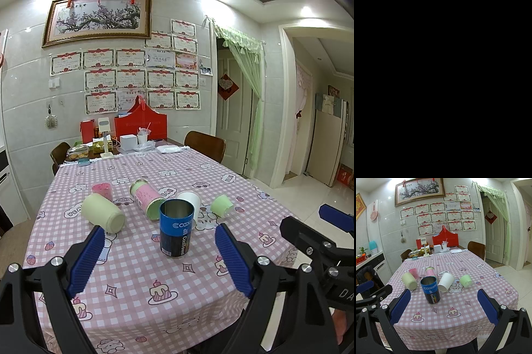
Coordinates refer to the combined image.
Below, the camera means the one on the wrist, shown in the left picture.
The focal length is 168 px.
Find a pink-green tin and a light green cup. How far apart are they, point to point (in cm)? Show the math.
Pink-green tin: at (148, 199), depth ≈ 43.9 cm
Light green cup: at (222, 206), depth ≈ 43.2 cm
Offset across the image ≈ 20.0 cm
Depth offset = 43.9 - 43.2 = 0.7 cm
Straight-line distance = sqrt(offset across the image^2 + depth offset^2) = sqrt(20.0^2 + 0.7^2) = 20.0 cm
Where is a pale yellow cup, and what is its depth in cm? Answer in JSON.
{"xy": [103, 213], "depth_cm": 37.9}
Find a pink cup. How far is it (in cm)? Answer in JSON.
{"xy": [102, 191], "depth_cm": 47.0}
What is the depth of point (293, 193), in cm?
190.3
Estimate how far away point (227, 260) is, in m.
0.092
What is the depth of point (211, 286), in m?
0.266
